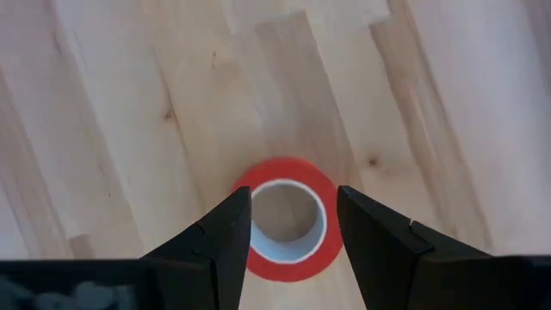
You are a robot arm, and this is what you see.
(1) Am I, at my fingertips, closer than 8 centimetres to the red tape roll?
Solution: Yep
